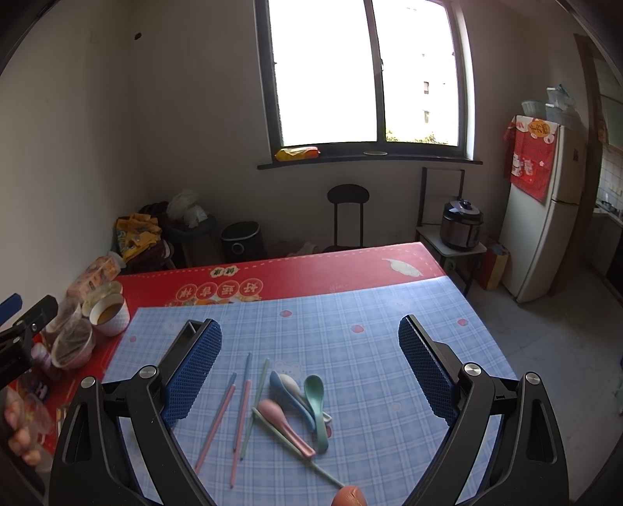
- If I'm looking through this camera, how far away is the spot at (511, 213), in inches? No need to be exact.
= 52
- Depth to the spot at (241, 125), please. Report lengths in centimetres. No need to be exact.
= 119
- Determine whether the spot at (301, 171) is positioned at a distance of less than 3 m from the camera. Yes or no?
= Yes.
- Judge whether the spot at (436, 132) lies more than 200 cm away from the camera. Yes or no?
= No.
